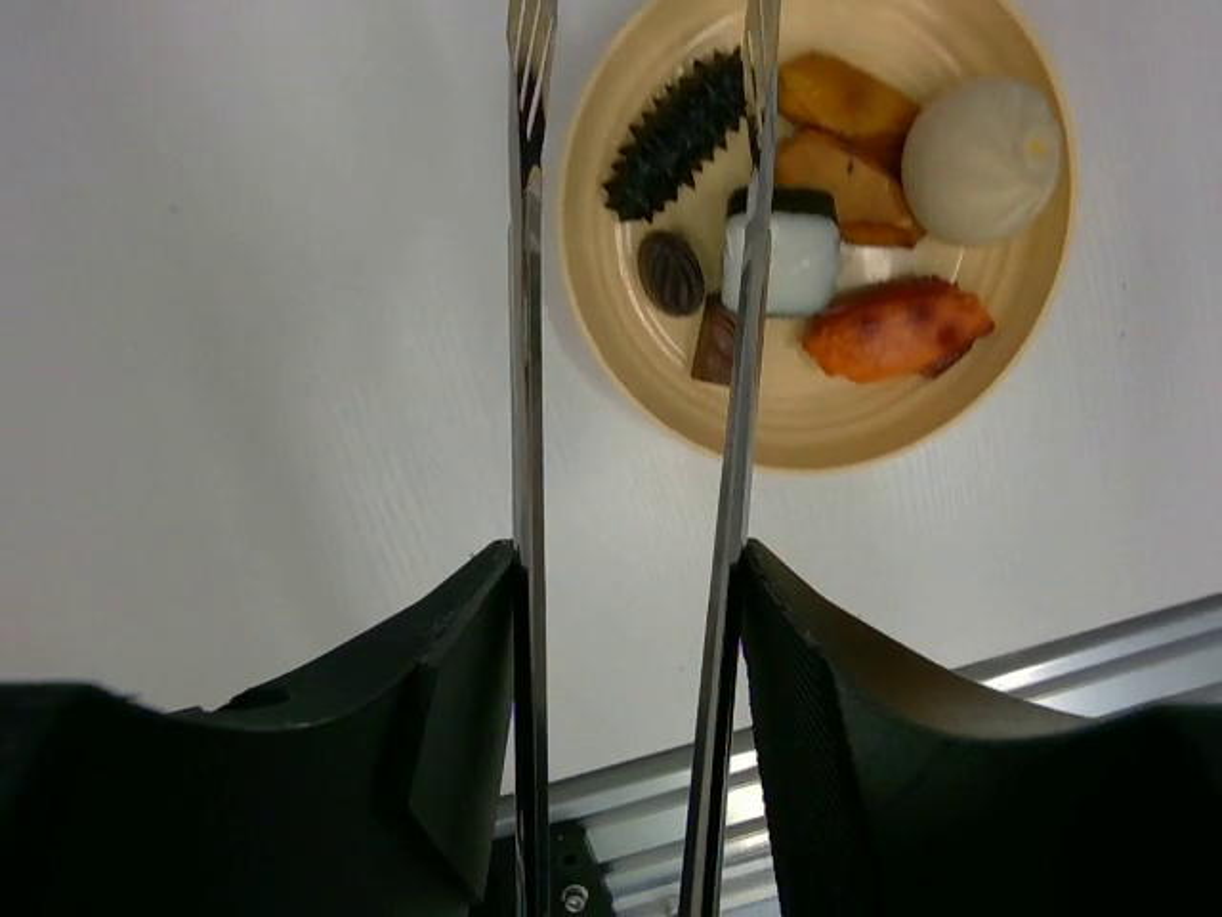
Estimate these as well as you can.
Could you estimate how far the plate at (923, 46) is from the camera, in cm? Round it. 29 cm
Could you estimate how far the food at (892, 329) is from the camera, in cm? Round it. 30 cm
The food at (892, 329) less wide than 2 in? Yes
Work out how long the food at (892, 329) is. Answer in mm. 76 mm
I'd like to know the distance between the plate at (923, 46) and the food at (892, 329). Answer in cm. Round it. 11 cm
